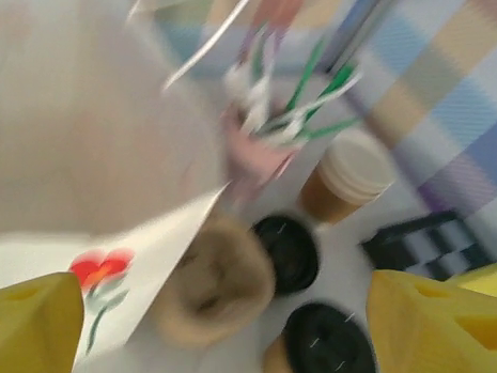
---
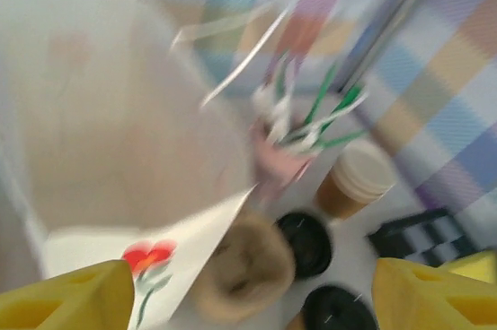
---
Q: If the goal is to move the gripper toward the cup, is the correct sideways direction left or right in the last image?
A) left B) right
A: B
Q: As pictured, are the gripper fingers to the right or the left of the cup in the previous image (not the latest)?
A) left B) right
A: A
